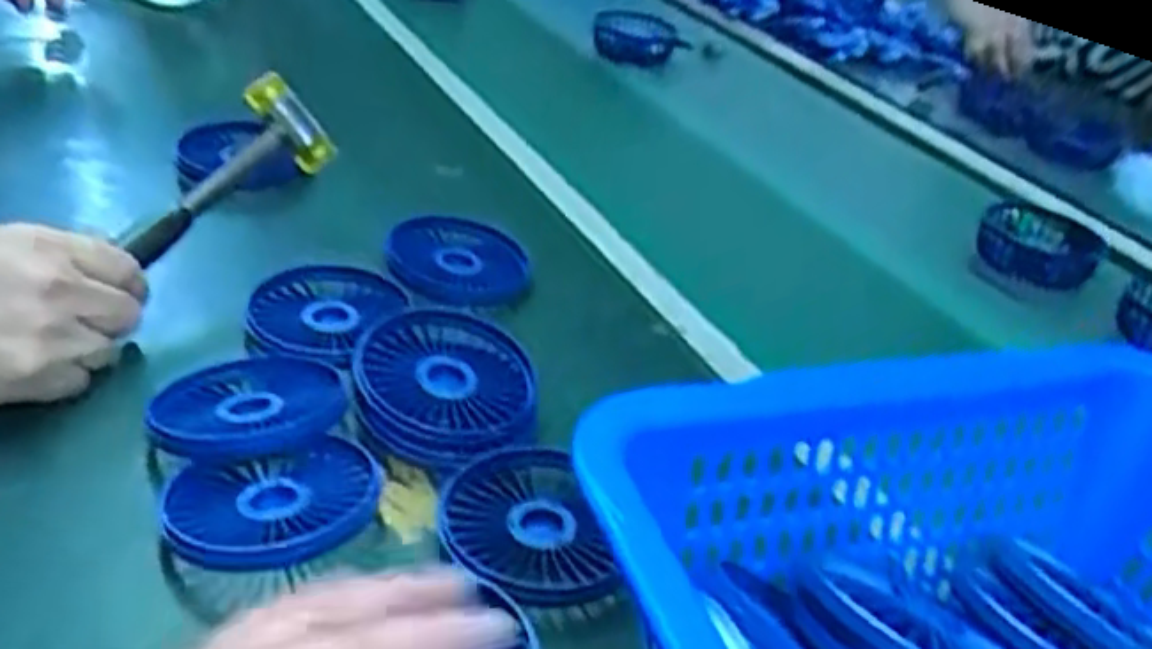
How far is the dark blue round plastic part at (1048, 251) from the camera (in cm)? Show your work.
Edge pixels: (977, 225), (1095, 270)
Physical size ≈ 9.9 cm
Size in pixels = √((1095 − 977)² + (270 − 225)²) = 126 px
Focal length ≈ 1020 px
Depth = focal length × physical size ÷ size in pixels = 1020 × 9.9 ÷ 126 = 80.1 cm
